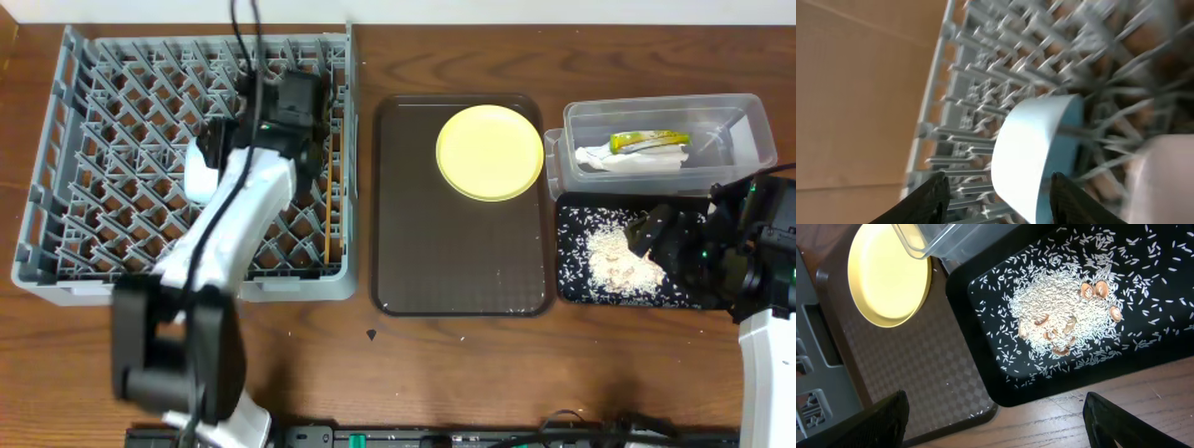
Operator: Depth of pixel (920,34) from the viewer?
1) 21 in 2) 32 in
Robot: 1)
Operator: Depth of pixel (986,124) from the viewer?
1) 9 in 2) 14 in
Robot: 2)
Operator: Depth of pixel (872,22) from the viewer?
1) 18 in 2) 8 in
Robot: 1)
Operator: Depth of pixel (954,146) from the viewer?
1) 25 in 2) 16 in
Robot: 2)
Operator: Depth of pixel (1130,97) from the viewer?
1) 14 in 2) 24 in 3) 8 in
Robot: 3)
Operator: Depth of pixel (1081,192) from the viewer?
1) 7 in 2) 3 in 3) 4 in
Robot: 2)
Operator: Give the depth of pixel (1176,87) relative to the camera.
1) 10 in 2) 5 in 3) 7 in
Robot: 3)
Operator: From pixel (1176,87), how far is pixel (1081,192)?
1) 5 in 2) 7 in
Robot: 2)
